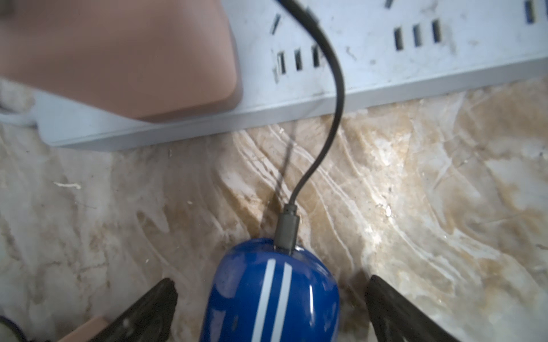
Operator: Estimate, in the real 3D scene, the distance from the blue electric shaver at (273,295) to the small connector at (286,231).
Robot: 2.2 centimeters.
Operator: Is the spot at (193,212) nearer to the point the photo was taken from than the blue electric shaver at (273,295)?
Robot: No.
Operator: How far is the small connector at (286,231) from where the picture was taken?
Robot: 8.0 centimeters.
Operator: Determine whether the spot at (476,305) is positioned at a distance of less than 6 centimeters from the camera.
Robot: No.
